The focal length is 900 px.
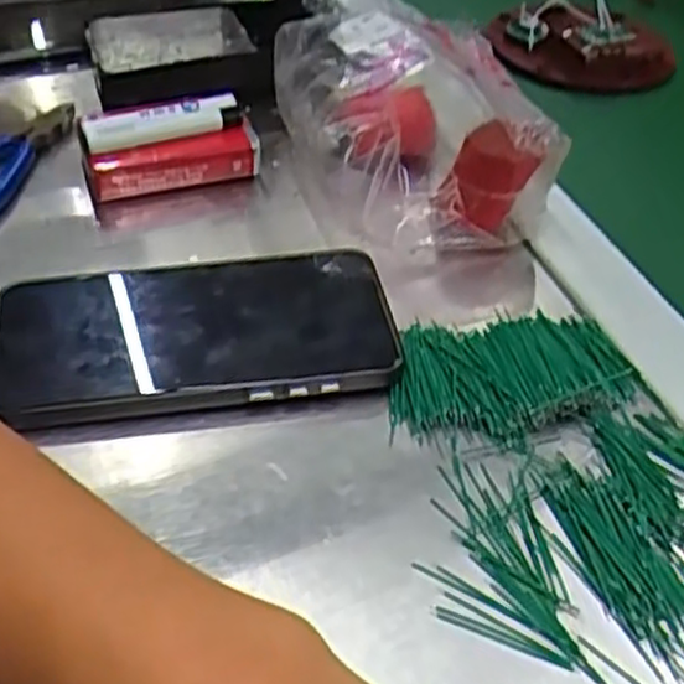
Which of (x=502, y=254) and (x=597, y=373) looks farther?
(x=502, y=254)

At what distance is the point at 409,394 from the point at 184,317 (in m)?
0.100

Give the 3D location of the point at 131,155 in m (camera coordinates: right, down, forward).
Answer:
(-0.105, -0.094, 0.443)

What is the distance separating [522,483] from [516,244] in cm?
14.4

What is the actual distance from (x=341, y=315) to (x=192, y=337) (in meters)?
0.062

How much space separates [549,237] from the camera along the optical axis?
437mm

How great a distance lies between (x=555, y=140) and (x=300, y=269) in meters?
0.130

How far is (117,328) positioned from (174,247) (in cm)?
12.5

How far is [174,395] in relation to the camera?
34.7 cm

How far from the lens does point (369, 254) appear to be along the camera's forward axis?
41.2 centimetres

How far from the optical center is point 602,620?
0.298 m

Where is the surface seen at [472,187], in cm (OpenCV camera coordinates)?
(6.2, -7.3, 42.3)

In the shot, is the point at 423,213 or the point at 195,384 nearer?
the point at 195,384

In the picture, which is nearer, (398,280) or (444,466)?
(444,466)

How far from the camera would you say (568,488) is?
331 mm

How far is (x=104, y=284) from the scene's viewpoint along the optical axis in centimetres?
38.7

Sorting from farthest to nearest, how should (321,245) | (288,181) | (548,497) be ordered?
(288,181), (321,245), (548,497)

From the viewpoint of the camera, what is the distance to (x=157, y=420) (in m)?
0.349

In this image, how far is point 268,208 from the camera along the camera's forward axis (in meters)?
0.463

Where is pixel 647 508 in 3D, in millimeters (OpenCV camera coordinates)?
(108, 59, 326)

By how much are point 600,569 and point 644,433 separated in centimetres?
6.8

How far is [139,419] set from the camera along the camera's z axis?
1.140 ft

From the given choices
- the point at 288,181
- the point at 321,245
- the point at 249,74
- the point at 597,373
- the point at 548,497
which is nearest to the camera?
the point at 548,497
